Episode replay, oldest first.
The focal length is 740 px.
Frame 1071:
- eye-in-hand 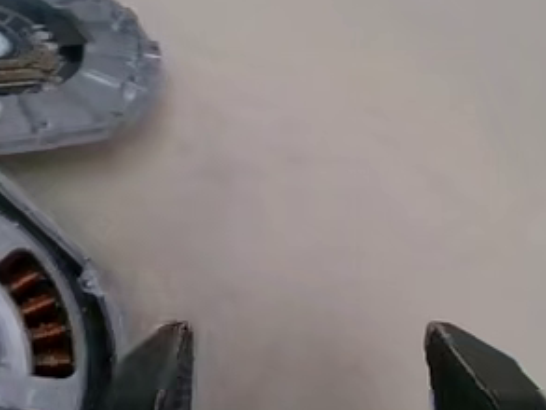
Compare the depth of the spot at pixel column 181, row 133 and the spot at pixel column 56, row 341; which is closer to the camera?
the spot at pixel column 56, row 341
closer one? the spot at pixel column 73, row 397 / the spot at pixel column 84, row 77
the spot at pixel column 73, row 397
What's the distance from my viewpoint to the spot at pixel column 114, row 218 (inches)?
6.4 inches
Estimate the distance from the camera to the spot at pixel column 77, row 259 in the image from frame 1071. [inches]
5.3 inches
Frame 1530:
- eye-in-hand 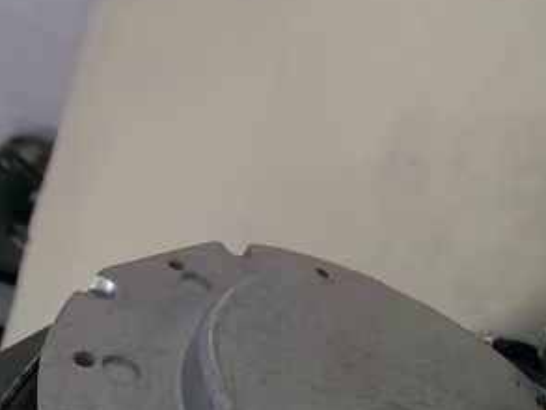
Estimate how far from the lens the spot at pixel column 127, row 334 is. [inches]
3.6 inches
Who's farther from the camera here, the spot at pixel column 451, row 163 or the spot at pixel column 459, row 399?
the spot at pixel column 451, row 163
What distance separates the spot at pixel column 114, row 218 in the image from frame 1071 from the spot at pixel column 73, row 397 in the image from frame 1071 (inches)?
2.1 inches
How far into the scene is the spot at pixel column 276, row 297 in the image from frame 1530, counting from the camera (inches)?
4.1 inches
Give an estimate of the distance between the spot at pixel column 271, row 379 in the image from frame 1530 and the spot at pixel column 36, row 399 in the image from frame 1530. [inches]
1.1 inches
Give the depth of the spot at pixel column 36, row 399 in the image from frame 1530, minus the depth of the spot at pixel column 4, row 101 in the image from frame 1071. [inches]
-2.5 inches
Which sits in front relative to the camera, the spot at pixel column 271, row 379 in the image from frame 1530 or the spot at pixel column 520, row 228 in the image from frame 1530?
the spot at pixel column 271, row 379 in the image from frame 1530
